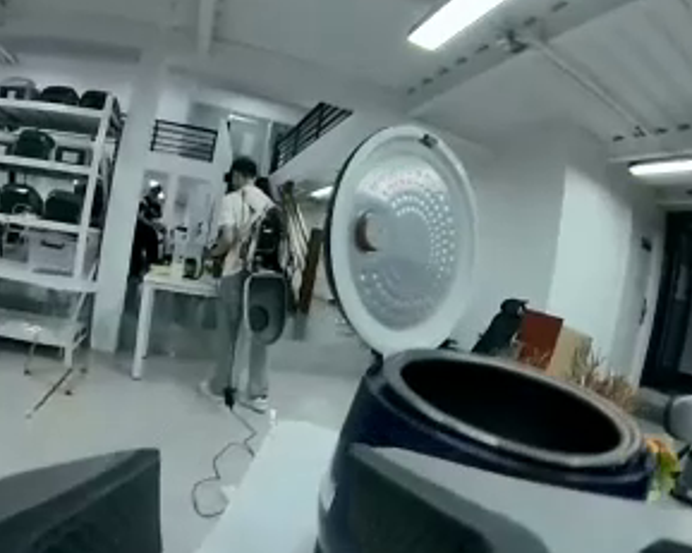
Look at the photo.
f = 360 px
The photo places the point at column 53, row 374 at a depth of 1.76 meters.
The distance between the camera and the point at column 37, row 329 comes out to 1.99 meters.
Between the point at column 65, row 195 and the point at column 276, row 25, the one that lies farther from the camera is the point at column 276, row 25.
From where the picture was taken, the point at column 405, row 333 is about 0.43 meters away.
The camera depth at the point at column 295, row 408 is 2.42 meters.
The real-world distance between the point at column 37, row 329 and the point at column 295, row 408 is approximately 2.00 meters.
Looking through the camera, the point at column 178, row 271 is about 2.37 meters away.
